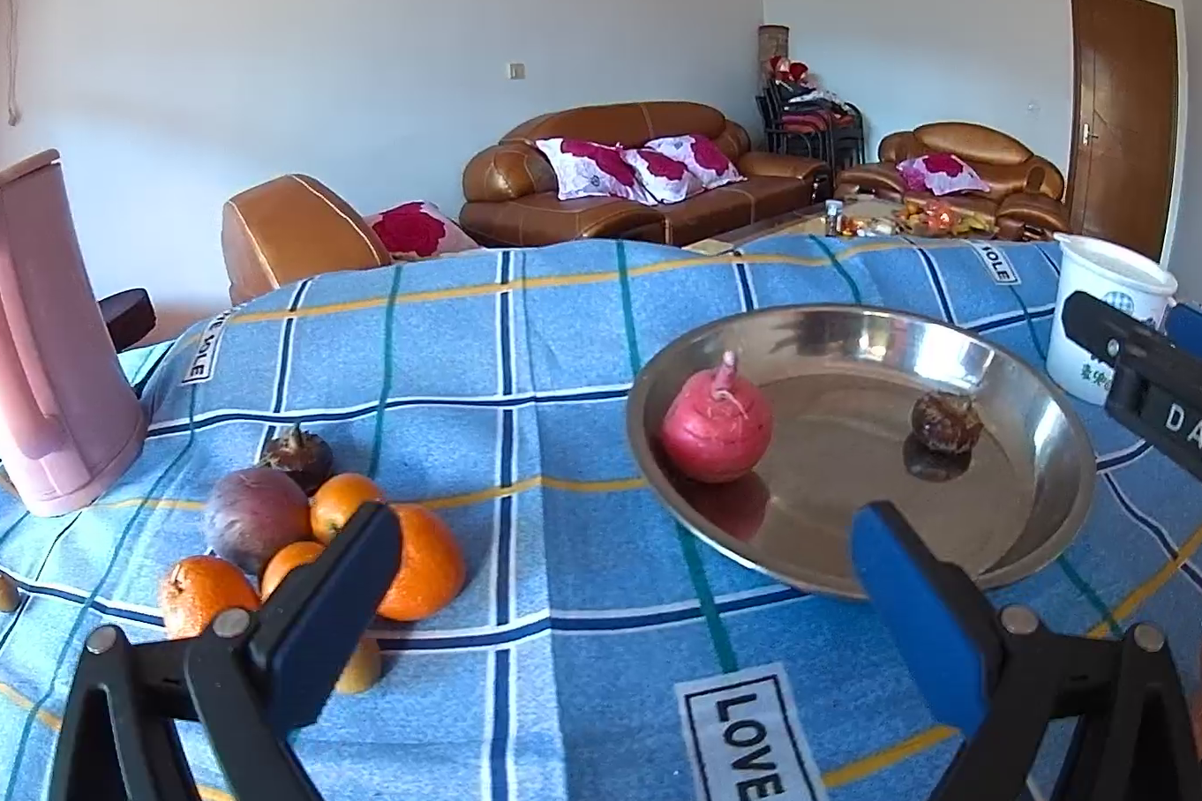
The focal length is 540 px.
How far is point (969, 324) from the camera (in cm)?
34.3
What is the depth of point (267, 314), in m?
0.33
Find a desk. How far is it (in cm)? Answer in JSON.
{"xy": [552, 632], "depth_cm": 17.1}
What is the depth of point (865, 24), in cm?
337.0
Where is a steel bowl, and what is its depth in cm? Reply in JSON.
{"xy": [1055, 500], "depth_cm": 17.6}
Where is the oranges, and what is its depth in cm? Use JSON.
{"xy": [416, 566], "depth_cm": 17.3}
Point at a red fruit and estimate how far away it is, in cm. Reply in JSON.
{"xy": [716, 431], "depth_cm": 22.5}
